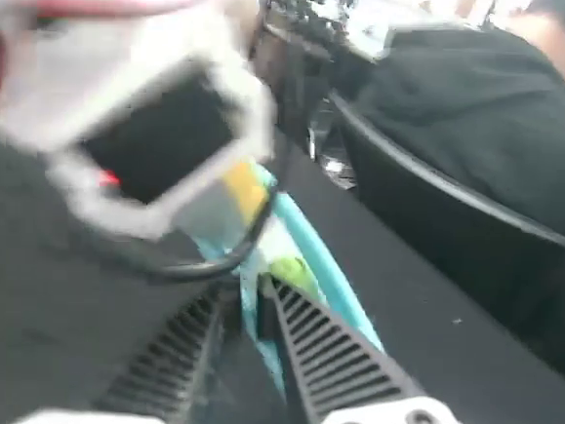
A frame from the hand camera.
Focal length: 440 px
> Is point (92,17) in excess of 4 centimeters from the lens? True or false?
true
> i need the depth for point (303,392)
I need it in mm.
84 millimeters
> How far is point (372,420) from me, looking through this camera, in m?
0.074 meters
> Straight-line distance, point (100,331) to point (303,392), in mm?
269 millimeters
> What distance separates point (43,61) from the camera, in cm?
9.3 centimeters
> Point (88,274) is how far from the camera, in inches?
13.7 inches
